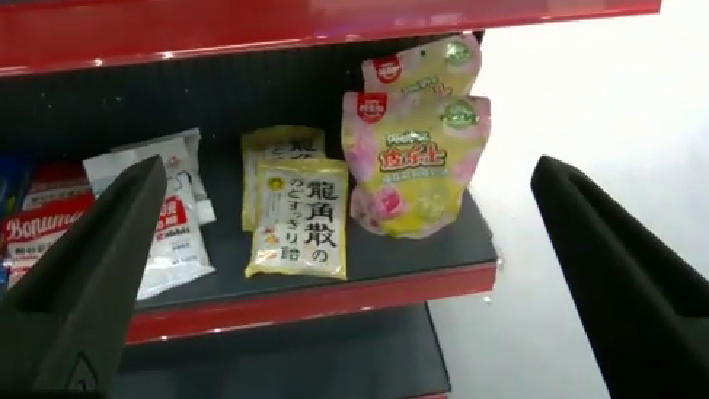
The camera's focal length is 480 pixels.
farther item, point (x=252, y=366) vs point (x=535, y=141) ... point (x=535, y=141)
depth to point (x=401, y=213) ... 0.634 metres
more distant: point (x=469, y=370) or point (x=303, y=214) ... point (x=469, y=370)
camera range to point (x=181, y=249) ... 0.604 metres
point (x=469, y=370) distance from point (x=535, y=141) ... 0.693 metres
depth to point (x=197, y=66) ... 0.674 metres
